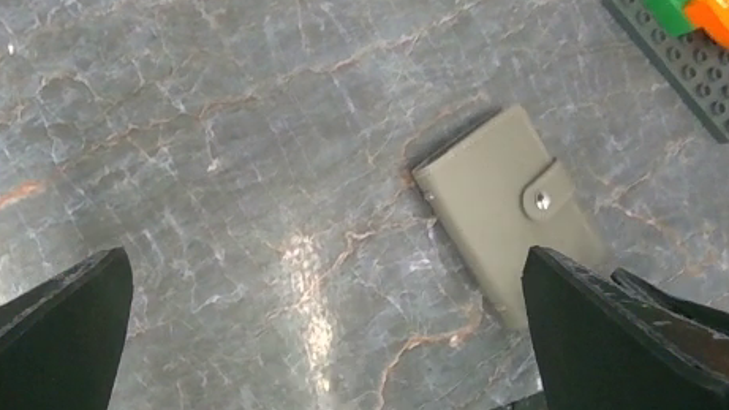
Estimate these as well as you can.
Relative to the hand, does the card holder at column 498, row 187 fall on the left or right?
right
tcp to the card holder along the approach axis, how far
about 15 cm
